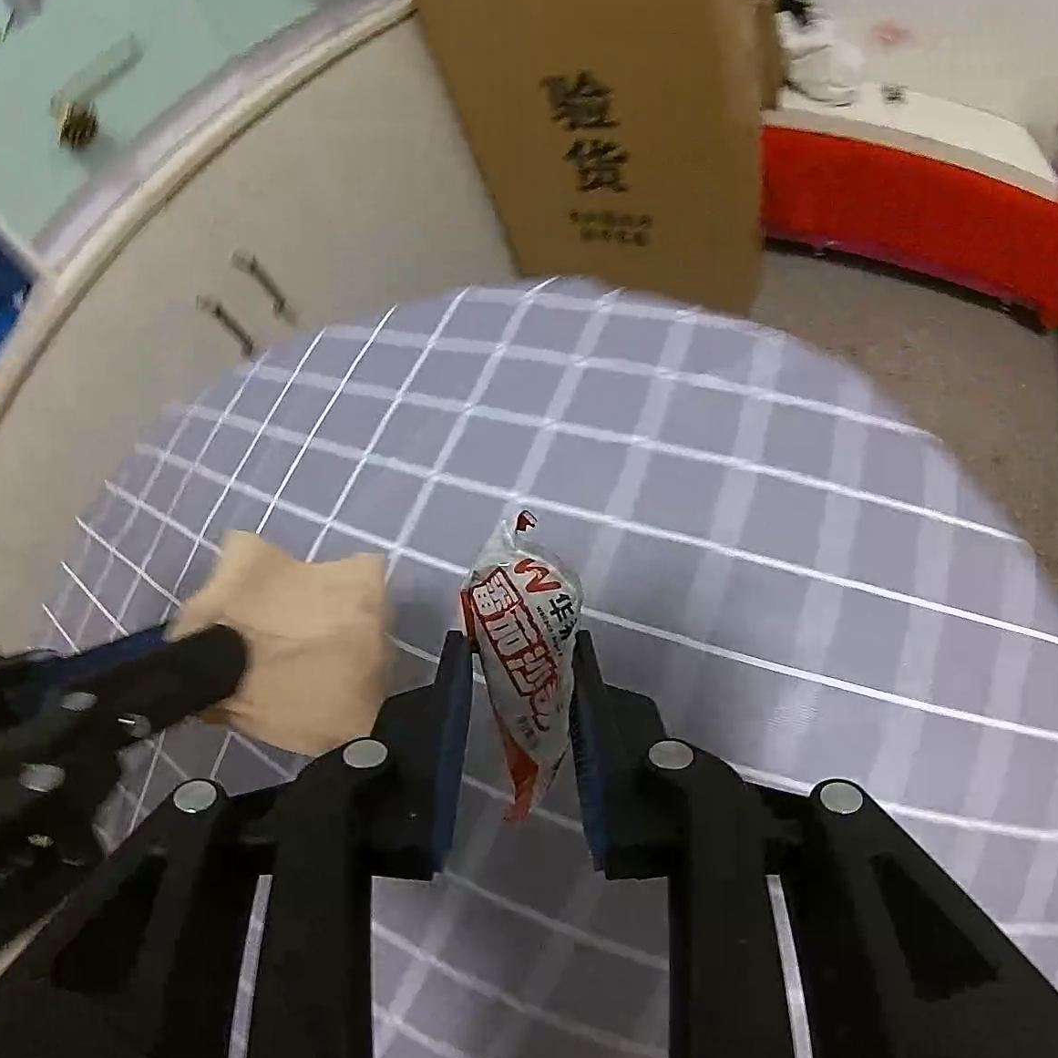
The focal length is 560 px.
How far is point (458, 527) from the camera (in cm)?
21.0
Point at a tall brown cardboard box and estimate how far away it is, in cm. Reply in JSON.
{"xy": [599, 71], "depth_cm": 59.8}
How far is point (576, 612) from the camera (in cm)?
11.5
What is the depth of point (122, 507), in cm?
28.5
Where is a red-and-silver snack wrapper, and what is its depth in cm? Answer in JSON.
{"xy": [518, 598], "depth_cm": 11.2}
